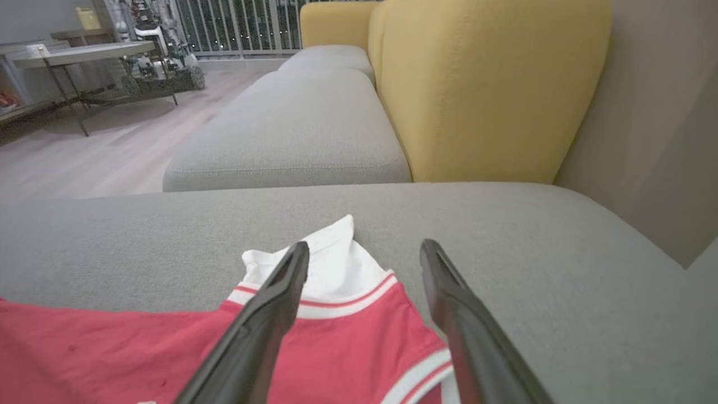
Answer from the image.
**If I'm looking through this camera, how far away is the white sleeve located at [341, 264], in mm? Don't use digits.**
two hundred eighty millimetres

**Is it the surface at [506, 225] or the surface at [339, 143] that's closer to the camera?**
the surface at [506, 225]

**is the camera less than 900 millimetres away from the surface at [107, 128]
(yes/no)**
no

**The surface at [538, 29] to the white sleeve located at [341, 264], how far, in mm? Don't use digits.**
four hundred ninety-nine millimetres

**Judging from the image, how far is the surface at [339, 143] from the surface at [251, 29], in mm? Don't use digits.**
three thousand seven hundred sixty-eight millimetres

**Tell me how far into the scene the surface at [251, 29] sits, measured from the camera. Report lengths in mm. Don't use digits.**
three thousand three hundred eighty-nine millimetres

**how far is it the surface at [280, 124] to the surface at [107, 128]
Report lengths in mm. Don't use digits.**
one thousand nine hundred forty millimetres

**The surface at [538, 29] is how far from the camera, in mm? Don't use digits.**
four hundred thirty-nine millimetres

